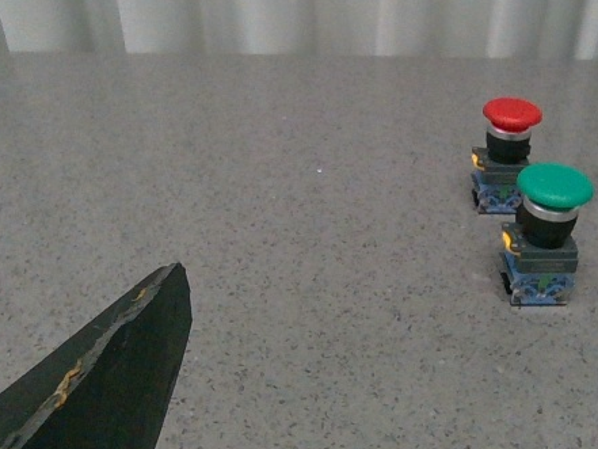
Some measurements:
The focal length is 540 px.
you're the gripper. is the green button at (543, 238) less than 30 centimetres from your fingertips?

Yes.

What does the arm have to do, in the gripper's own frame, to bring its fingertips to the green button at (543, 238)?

9.2 centimetres to the right, 10.8 centimetres down and 15.0 centimetres forward.

